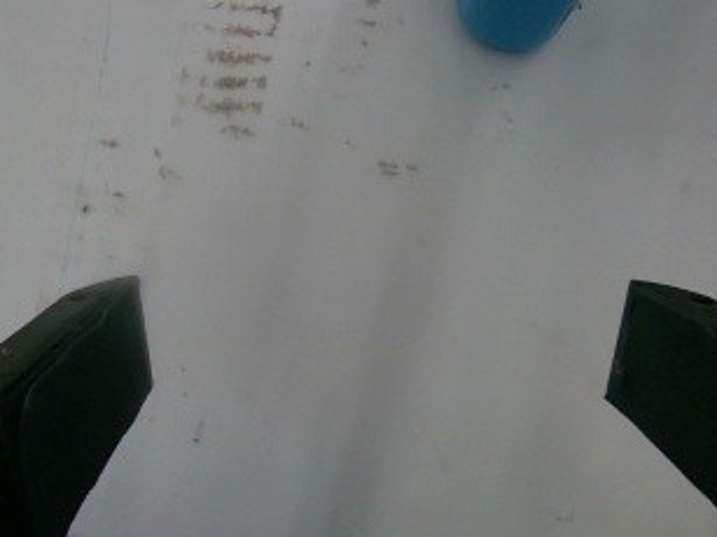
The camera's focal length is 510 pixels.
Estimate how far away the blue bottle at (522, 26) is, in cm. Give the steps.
Physical size ≈ 3.6 cm
Opposite edges: (465, 26), (559, 26)
Size in the image = 559 - 465 = 94 px
Distance from the camera = focal length × physical size / size in the image = 510 × 3.6 / 94 = 19.5 cm
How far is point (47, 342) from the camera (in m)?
0.07
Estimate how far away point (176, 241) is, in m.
0.23
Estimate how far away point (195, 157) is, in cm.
22.6
